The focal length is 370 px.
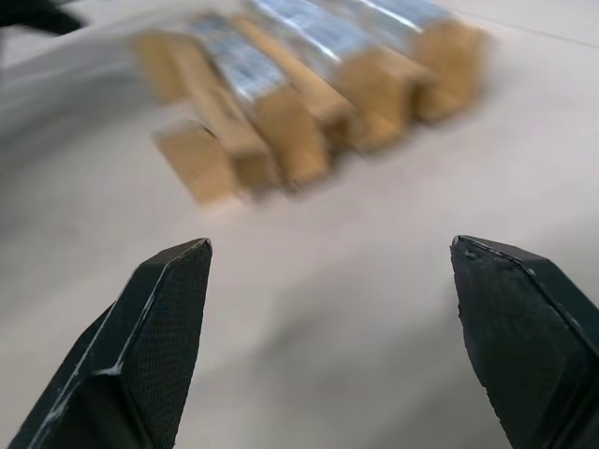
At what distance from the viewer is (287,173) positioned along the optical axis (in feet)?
0.572

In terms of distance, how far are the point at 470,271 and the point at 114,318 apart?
7.7cm

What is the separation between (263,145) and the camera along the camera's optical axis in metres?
0.170

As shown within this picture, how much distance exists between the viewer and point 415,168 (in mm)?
179

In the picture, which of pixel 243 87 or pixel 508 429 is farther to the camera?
pixel 243 87

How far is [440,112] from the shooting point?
185mm

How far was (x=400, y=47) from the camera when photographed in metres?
0.193

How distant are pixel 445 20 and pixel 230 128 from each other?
0.115 m

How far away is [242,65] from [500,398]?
20.7 cm

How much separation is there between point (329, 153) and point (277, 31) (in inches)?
4.15

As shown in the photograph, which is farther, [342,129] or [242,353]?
[342,129]

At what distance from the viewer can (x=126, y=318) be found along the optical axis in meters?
0.062

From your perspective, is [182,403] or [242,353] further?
[242,353]

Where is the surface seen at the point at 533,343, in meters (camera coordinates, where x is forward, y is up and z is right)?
(0.065, -0.022, 0.043)

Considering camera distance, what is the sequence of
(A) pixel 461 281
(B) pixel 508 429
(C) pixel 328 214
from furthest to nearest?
(C) pixel 328 214, (A) pixel 461 281, (B) pixel 508 429

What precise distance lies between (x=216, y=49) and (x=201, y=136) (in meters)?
0.107

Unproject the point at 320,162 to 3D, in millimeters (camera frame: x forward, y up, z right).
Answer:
(176, 29, 12)

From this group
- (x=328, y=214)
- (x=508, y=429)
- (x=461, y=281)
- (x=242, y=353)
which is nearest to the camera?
(x=508, y=429)

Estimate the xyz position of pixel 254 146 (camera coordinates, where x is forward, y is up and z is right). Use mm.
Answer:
(168, 35, -19)

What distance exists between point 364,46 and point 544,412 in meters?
0.165

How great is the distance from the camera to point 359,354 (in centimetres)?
11.5

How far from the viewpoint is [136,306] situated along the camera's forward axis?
6.4 centimetres

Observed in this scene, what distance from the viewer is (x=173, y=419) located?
7.1 cm
